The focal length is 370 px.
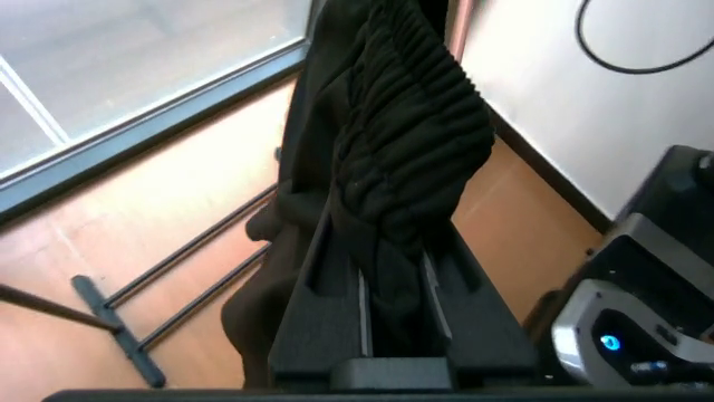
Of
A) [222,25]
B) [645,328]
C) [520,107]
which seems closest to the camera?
[645,328]

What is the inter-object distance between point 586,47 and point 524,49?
241 mm

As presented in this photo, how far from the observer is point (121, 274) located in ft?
3.596

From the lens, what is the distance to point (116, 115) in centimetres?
116.5

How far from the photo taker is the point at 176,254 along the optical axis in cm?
115.6

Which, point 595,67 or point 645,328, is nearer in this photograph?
point 645,328

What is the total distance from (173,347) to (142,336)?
0.097 metres

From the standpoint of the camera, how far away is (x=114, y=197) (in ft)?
3.758

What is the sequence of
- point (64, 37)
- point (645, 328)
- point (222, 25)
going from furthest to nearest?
point (222, 25) > point (64, 37) > point (645, 328)

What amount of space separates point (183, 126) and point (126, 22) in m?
0.385

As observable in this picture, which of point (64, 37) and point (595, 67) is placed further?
point (595, 67)

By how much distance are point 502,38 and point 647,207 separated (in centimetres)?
127.2

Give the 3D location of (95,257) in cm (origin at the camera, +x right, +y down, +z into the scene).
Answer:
(-78.5, 17.3, 108.9)

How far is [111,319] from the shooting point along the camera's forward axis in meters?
1.039

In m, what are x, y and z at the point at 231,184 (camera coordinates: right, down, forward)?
(-0.435, -0.057, 1.287)

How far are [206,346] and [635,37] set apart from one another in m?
1.732

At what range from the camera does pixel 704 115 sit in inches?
45.48

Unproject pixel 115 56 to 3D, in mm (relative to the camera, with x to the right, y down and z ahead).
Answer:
(-669, -405, 1007)

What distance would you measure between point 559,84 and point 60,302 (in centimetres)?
191.8

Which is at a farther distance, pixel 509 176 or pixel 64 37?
pixel 509 176

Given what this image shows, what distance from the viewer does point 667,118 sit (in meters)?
1.235

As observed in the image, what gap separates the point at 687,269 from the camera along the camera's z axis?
0.465 m

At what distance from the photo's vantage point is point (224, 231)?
123.2 cm
